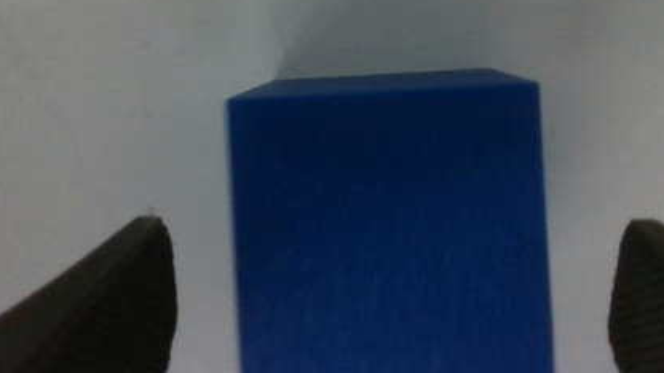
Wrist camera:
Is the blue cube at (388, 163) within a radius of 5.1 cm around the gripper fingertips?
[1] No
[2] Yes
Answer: 2
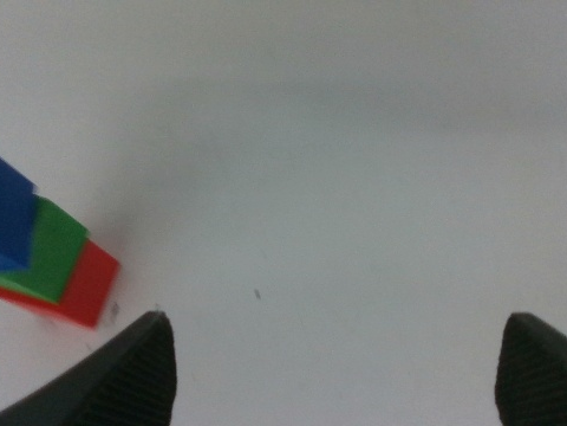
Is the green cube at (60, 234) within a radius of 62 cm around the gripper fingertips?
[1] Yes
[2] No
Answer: 1
